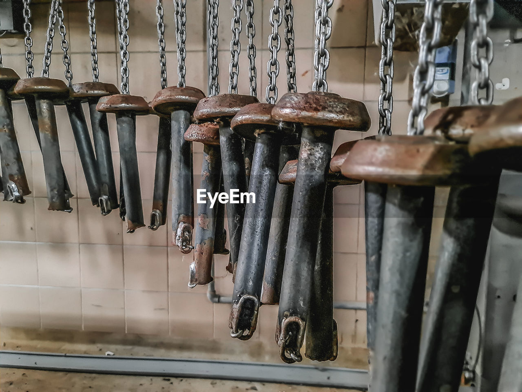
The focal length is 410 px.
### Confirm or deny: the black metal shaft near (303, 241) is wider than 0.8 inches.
yes

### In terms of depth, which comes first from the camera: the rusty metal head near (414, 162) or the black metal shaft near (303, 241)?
the rusty metal head

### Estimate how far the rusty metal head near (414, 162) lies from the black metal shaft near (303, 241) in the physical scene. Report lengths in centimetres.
25.5 centimetres

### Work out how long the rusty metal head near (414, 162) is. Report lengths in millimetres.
155 millimetres

